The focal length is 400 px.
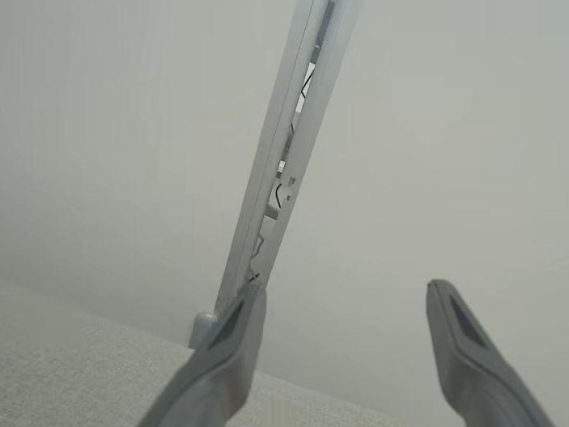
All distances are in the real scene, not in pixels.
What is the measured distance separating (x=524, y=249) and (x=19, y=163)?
0.77m

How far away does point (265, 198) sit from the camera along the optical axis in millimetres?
622

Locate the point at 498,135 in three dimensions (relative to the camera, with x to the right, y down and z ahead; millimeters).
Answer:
(296, -110, 534)

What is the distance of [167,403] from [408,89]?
0.55 m

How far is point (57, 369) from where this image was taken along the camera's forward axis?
12.37 inches

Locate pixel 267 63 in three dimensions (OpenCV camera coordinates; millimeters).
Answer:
(-21, -201, 572)

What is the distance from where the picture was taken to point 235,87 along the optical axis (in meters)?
0.59

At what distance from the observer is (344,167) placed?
0.59m

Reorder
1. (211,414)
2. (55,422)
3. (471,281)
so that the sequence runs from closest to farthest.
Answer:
1. (211,414)
2. (55,422)
3. (471,281)

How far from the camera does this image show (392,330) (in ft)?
2.07

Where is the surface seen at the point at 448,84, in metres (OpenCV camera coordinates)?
(0.221, -0.174, 0.534)

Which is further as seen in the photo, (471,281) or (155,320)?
(155,320)

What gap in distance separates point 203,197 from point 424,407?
1.705 ft

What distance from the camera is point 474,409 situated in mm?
67

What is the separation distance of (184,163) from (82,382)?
0.37 metres

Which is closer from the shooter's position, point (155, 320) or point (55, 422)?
point (55, 422)

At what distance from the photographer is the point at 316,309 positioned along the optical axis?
651mm

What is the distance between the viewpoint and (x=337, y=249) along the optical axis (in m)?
0.62

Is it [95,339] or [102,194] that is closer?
[95,339]

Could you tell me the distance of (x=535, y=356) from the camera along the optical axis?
23.31 inches

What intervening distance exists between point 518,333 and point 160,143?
628mm

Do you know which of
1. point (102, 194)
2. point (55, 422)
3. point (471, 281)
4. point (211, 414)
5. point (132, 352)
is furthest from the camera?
point (102, 194)

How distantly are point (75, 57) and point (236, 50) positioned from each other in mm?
225
